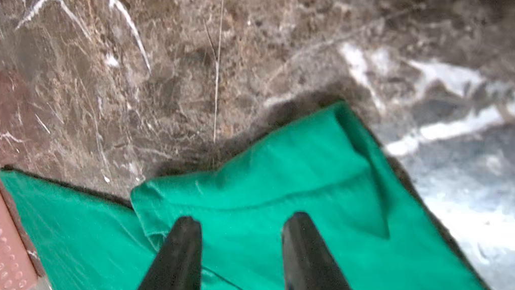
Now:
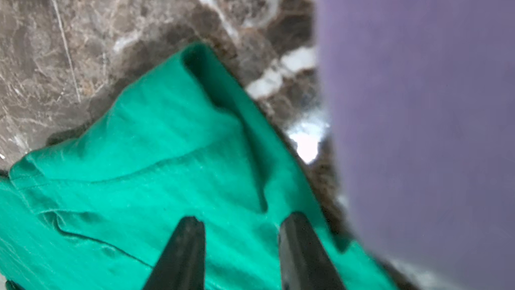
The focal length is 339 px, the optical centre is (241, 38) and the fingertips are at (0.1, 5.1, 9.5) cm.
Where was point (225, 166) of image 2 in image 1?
[353, 199]
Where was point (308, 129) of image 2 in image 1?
[434, 183]
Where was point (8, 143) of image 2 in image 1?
[119, 168]
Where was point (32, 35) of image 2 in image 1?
[184, 84]
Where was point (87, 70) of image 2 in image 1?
[231, 117]
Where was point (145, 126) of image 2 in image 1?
[286, 164]
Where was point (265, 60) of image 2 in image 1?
[405, 128]
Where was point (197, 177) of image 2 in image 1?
[325, 208]
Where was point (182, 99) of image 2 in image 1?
[328, 144]
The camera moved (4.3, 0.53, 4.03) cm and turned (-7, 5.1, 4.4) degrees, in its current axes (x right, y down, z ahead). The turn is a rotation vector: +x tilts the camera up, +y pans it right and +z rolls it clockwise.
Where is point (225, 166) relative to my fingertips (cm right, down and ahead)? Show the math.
Same point in image 1: (353, 199)
Lens distortion: small
Without the rotation = (353, 199) rotated by (7, -5.1, -4.4) degrees = (326, 140)
Parallax in x = 326 - 225 = 101 px
Pixels from centre = 326 - 241 = 85 px
Depth = (focal length * move right - pixels from centre * move ahead) / parallax = (339 * 4.3 - 85 * 4.03) / 101 = (1457.7 - 342.55) / 101 = 1115.15 / 101 = 11.0 cm
Right of the camera: about -0.5 cm
Down from the camera: about 3.9 cm
From the fingertips = (right, down, depth) - fingertips = (-0.5, 3.9, 11.0) - (0.1, 5.1, 9.5) = (-0.6, -1.2, 1.5) cm
Between the fingers? no
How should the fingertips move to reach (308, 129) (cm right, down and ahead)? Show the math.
Same point in image 1: (434, 183)
Lens distortion: small
Without the rotation = (434, 183) rotated by (7, -5.1, -4.4) degrees = (397, 118)
Parallax in x = 397 - 308 = 89 px
Pixels from centre = 397 - 241 = 156 px
Depth = (focal length * move right - pixels from centre * move ahead) / parallax = (339 * 4.3 - 156 * 4.03) / 89 = (1457.7 - 628.68) / 89 = 829.02 / 89 = 9.3 cm
Right of the camera: about 1.8 cm
Down from the camera: about 2.3 cm
From the fingertips = (right, down, depth) - fingertips = (1.8, 2.3, 9.3) - (0.1, 5.1, 9.5) = (1.7, -2.8, -0.2) cm
Between the fingers? no
